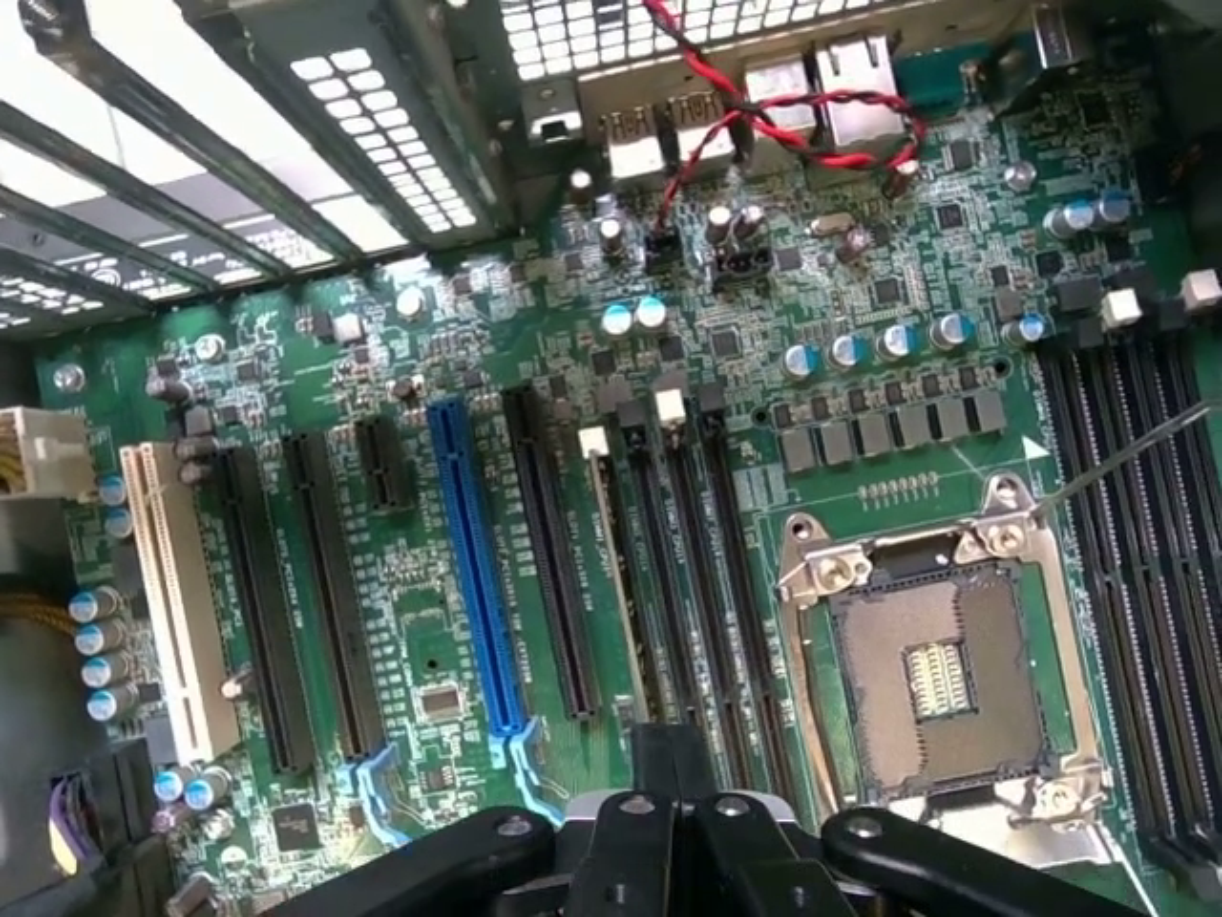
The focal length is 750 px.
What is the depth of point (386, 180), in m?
0.16
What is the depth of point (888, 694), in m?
0.20
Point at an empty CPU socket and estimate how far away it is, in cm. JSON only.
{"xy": [936, 671], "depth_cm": 20.4}
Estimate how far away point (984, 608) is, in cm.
20.2
